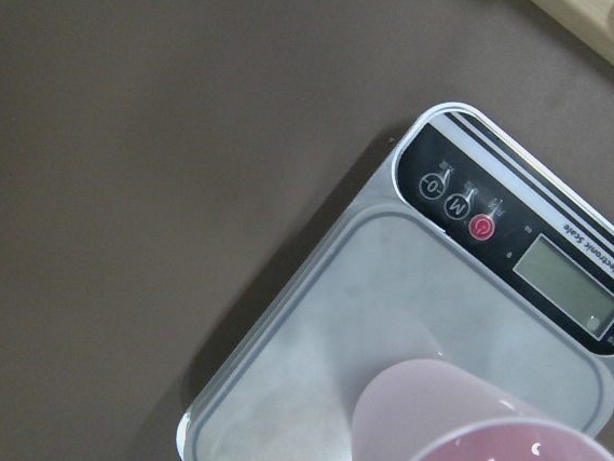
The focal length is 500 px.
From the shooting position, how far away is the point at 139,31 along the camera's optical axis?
23.1 cm

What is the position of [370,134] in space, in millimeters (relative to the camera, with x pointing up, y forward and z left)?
(46, 239, -30)

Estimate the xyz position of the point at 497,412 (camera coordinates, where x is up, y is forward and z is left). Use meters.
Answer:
(-0.067, 0.183, -0.070)

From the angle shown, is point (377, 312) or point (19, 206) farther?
point (19, 206)

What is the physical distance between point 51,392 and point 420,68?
0.234 meters

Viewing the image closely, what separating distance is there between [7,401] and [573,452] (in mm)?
249

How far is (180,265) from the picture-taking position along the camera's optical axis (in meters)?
0.239

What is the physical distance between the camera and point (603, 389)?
215 millimetres

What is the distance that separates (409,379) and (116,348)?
13.8 cm

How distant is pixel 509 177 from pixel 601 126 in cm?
6.5

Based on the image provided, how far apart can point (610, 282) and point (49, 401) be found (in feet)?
0.883

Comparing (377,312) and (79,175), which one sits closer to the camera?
(377,312)

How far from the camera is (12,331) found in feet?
0.779

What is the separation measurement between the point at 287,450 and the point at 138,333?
8.9cm

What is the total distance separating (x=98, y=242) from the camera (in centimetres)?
23.7

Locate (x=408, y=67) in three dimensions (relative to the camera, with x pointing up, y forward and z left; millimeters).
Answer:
(77, 238, -48)

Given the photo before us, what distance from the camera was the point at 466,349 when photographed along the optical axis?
21.2 cm

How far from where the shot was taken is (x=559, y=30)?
9.47 inches

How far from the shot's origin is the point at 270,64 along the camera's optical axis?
235mm

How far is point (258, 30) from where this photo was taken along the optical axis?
23.4 cm

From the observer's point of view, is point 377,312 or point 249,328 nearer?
point 377,312
